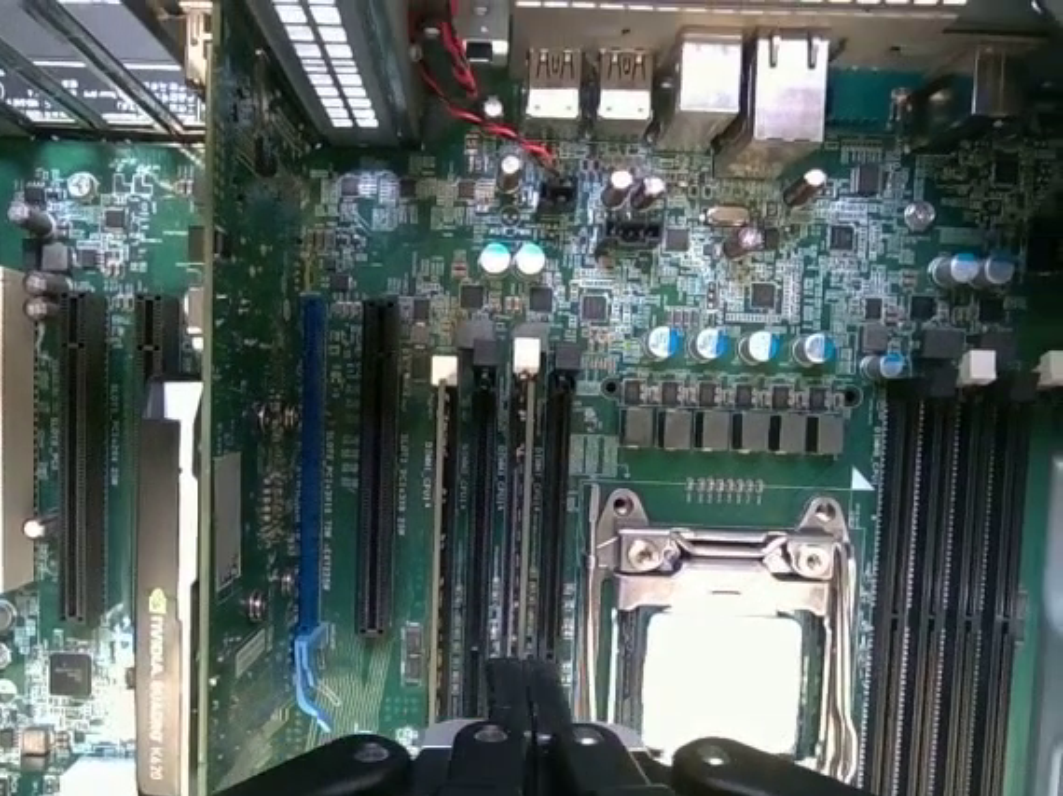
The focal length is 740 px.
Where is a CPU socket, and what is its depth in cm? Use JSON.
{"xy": [720, 653], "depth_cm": 19.9}
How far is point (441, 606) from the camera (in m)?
0.193
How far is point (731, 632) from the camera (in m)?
0.199
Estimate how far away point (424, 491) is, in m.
0.203
